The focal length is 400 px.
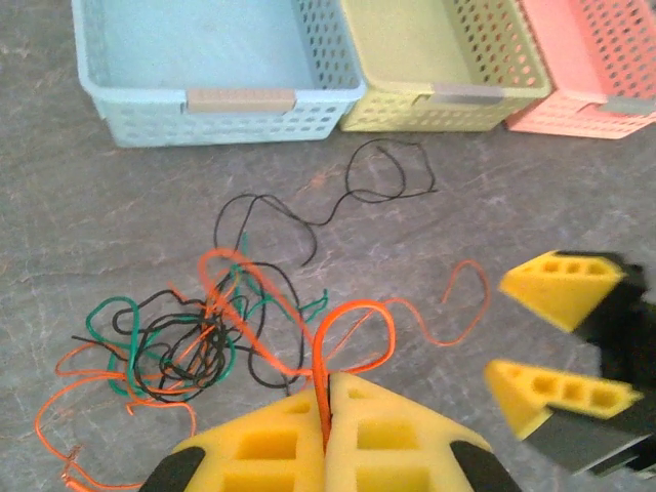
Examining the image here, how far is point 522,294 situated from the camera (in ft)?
0.87

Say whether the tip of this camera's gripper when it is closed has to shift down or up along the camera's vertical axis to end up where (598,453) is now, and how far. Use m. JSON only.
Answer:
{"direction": "down", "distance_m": 0.063}

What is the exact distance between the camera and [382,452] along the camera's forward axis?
0.06 metres

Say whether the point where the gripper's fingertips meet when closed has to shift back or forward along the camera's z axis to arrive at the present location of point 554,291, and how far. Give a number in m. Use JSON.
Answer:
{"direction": "forward", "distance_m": 0.161}

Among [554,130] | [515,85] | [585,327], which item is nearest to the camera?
[585,327]

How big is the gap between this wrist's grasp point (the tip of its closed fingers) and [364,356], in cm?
25.9

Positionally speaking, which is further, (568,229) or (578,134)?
(578,134)

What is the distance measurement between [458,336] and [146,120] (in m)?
0.32

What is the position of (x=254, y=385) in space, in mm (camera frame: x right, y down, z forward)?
(-53, 107, 310)

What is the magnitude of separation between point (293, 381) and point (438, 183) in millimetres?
251

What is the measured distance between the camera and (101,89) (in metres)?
0.26

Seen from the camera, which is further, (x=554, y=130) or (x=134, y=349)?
(x=554, y=130)

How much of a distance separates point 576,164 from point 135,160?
505 mm

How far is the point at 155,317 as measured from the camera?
306 mm

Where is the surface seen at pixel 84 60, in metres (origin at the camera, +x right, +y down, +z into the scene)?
(-0.157, -0.123, 0.263)

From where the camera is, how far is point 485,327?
0.39 m

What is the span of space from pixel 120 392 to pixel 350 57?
31.6 cm

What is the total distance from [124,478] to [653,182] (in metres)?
0.68

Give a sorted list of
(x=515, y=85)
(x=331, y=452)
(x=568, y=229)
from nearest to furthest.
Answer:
(x=331, y=452) → (x=515, y=85) → (x=568, y=229)

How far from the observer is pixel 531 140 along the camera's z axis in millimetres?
492

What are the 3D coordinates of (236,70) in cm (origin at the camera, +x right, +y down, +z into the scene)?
(-8.5, -17.4, 39.4)

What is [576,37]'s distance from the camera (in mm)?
584

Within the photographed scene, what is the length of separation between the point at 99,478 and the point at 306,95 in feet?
1.00

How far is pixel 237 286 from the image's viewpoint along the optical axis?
331 mm

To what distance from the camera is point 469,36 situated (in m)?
0.48

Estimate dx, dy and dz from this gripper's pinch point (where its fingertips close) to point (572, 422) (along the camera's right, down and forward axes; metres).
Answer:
(0.113, 0.046, 0.089)
